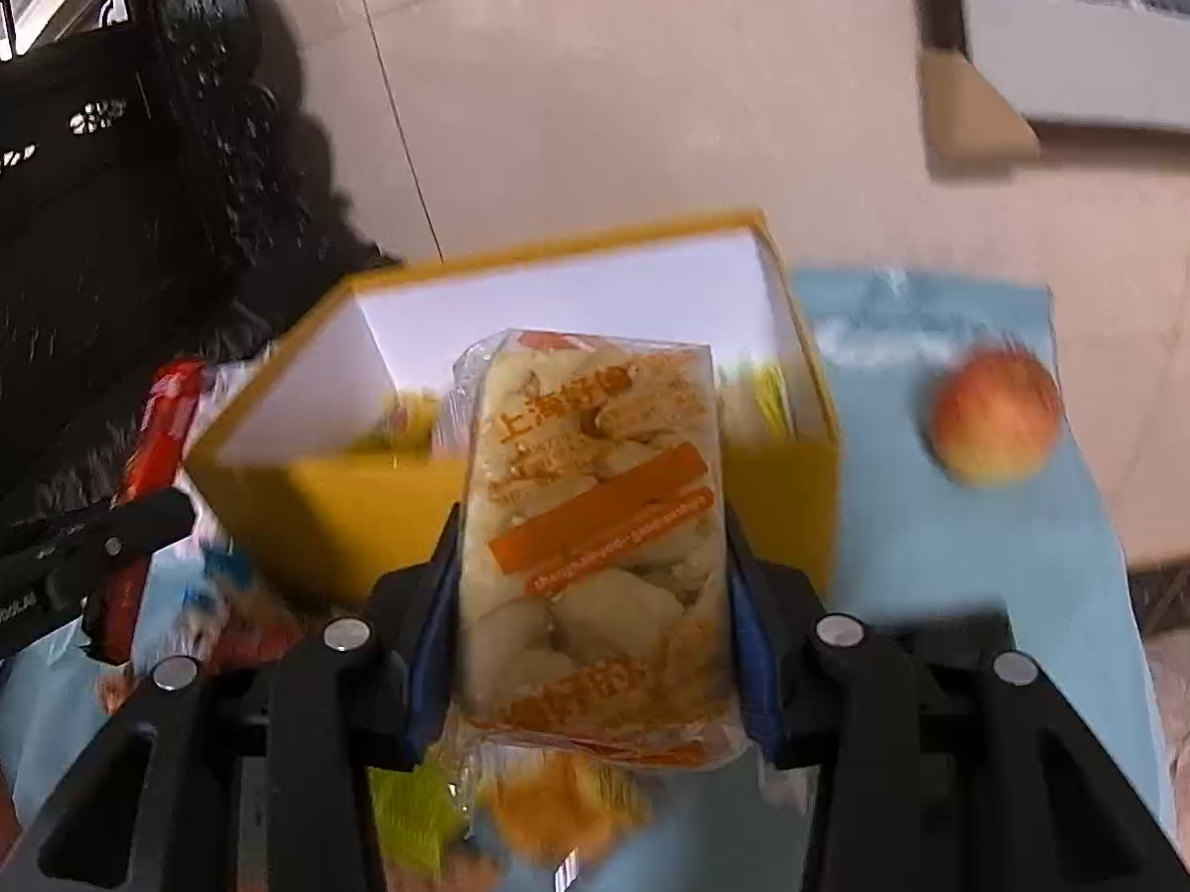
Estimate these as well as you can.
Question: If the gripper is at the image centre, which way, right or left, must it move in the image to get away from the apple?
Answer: Left.

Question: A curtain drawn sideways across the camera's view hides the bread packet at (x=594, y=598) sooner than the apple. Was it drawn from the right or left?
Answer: Left.

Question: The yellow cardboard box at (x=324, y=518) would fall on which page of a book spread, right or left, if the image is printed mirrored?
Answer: Right.

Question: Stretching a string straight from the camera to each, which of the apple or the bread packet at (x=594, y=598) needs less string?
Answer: The bread packet.

